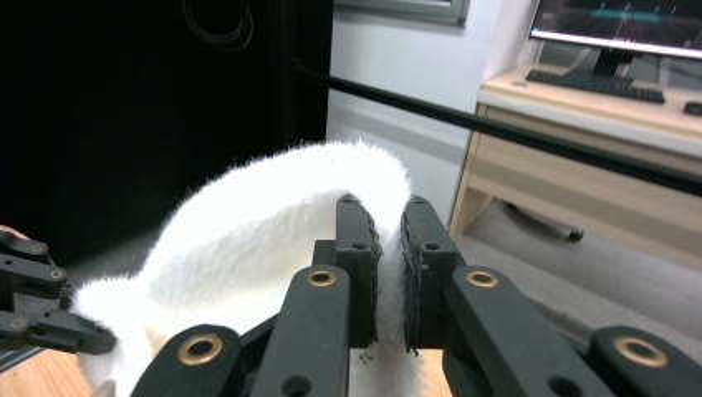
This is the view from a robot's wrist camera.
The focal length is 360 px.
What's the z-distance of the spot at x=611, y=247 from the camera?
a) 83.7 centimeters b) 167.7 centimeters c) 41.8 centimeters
b
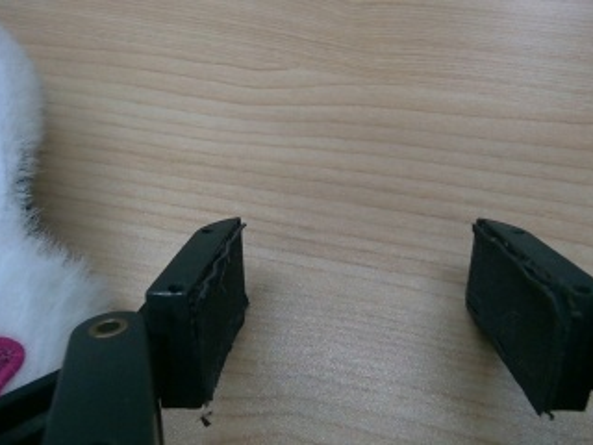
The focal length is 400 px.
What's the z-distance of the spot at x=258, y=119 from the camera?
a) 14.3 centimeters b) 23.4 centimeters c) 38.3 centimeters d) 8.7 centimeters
a
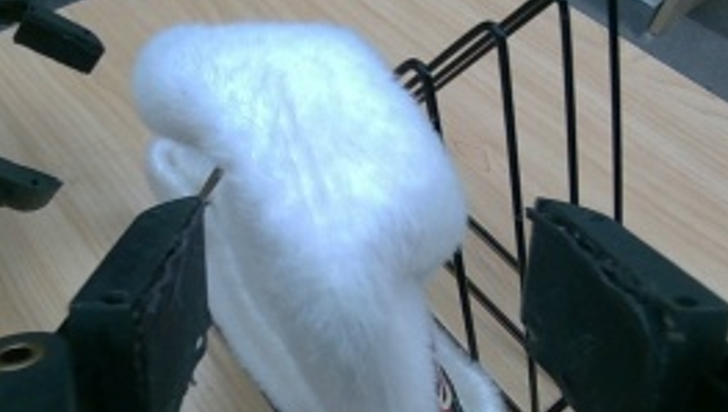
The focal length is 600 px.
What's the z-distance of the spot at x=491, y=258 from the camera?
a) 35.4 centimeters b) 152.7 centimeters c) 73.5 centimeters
a
